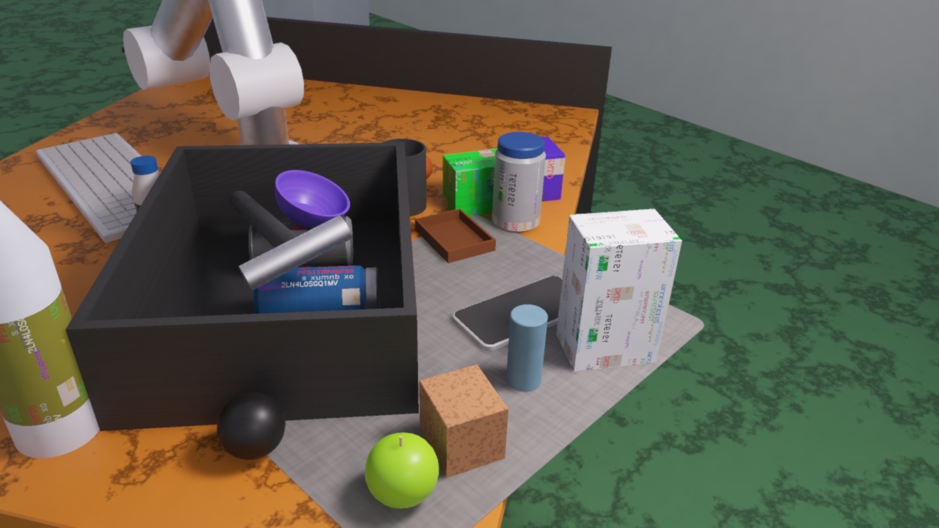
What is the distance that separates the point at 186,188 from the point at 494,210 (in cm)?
41.5

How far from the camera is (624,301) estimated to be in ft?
2.391

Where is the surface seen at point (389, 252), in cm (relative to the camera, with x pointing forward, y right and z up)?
(96.0, -10.6, 1.5)

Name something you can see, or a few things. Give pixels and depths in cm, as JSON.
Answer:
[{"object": "ball", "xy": [251, 426], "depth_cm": 62.0}, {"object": "bowl", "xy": [309, 198], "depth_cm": 90.5}]

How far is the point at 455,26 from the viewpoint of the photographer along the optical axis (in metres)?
4.331

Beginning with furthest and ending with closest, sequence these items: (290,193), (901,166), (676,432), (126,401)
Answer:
(901,166), (676,432), (290,193), (126,401)

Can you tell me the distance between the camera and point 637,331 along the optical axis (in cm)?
75.3

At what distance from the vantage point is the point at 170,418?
0.679 metres

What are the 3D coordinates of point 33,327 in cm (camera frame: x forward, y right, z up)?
(58.7, -35.6, -5.2)

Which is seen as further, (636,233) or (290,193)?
(290,193)

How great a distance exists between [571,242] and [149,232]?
0.464 m

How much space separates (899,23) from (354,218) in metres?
2.386

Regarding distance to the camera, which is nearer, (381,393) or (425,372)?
(381,393)

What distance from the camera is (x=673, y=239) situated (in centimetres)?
70.2

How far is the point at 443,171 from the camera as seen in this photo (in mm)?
1071

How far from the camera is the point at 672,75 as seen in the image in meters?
3.302

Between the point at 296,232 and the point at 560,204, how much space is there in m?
0.417

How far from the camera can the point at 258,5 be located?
1045 mm
